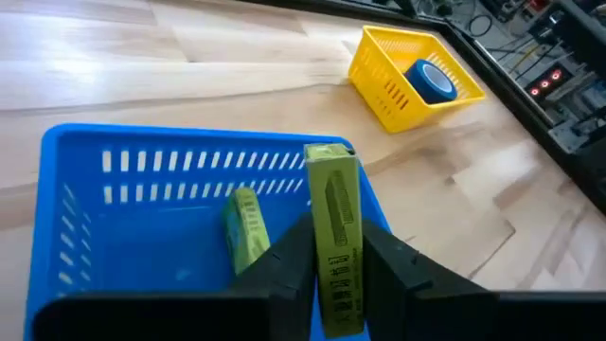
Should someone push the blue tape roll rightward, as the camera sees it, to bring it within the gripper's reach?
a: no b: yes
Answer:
a
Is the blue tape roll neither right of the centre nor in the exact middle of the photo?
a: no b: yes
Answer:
a
